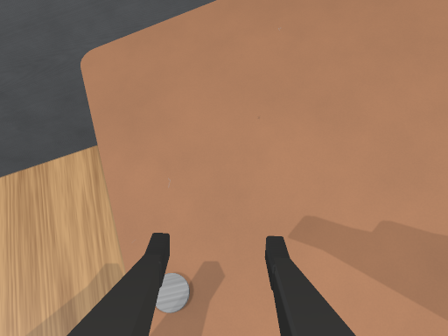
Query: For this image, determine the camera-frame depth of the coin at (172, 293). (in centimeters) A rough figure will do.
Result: 19 centimeters
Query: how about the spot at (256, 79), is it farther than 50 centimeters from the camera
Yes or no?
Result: no
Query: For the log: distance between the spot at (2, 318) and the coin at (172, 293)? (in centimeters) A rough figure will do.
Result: 10 centimeters
